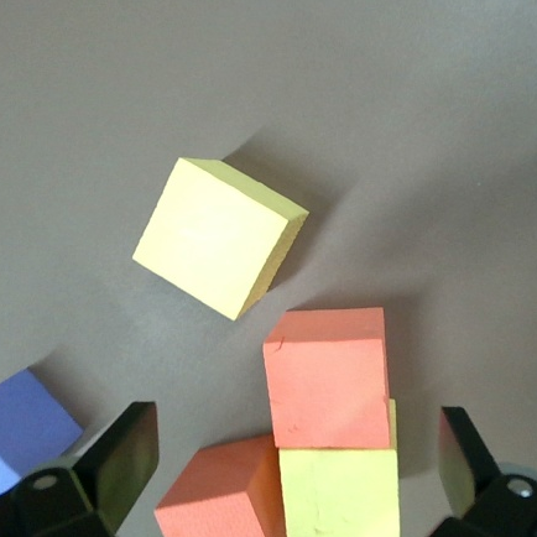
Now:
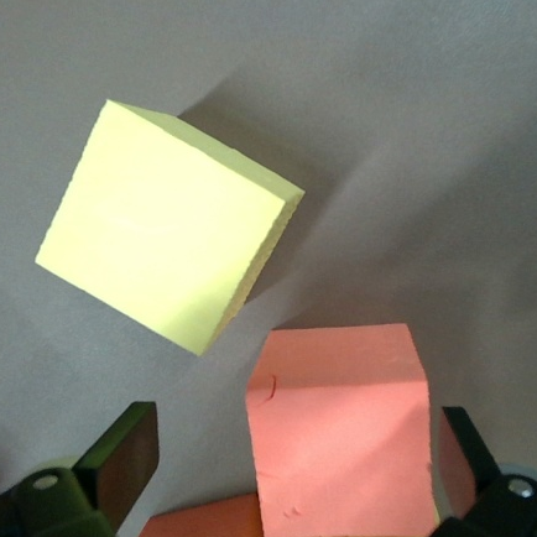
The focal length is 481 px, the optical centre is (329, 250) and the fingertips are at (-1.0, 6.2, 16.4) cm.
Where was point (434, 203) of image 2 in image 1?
[401, 220]
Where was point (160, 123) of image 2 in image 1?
[211, 170]
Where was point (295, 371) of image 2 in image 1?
[297, 334]
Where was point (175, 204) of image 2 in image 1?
[219, 223]
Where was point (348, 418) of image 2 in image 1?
[331, 364]
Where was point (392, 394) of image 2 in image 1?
[361, 347]
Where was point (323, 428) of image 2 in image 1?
[314, 370]
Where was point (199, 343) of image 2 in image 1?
[233, 312]
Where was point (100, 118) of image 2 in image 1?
[174, 169]
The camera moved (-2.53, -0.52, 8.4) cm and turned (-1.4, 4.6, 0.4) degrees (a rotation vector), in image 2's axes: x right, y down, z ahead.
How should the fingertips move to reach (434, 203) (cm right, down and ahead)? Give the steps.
In image 1: (401, 220)
Lens distortion: small
With the camera's turn undone = (401, 220) rotated by (1.4, -4.6, -0.4) degrees = (362, 208)
Parallax in x = 362 - 434 = -72 px
Pixels from centre = 362 - 329 = 33 px
Depth = (focal length * move right - pixels from centre * move ahead) / parallax = (481 * (-2.53) - 33 * 8.4) / (-72) = (-1216.93 - 277.2) / (-72) = -1494.13 / (-72) = 20.8 cm
Right of the camera = (x - centre x) * depth / focal length = (434 - 329) * 20.8 / 481 = 4.5 cm
Down from the camera = (y - centre y) * depth / focal length = (203 - 250) * 20.8 / 481 = -2.0 cm
From the fingertips = (right, down, depth) - fingertips = (4.5, -2.0, 20.8) - (-1.0, 6.2, 16.4) = (5.5, -8.2, 4.4) cm
Would closing now pinch that exact spot? no
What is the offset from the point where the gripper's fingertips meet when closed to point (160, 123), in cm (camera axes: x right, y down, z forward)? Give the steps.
In image 1: (211, 170)
Lens distortion: small
With the camera's turn undone = (211, 170) rotated by (1.4, -4.6, -0.4) degrees = (168, 157)
Parallax in y = 157 - 123 = 34 px
Pixels from centre = 157 - 250 = -93 px
Depth = (focal length * move down - pixels from centre * move ahead) / parallax = (481 * (-0.52) - (-93) * 8.4) / 34 = (-250.12 - (-781.2)) / 34 = 531.08 / 34 = 15.6 cm
Right of the camera = (x - centre x) * depth / focal length = (160 - 329) * 15.6 / 481 = -5.5 cm
Down from the camera = (y - centre y) * depth / focal length = (123 - 250) * 15.6 / 481 = -4.1 cm
From the fingertips = (right, down, depth) - fingertips = (-5.5, -4.1, 15.6) - (-1.0, 6.2, 16.4) = (-4.5, -10.3, -0.8) cm
Would closing now pinch that exact spot? no
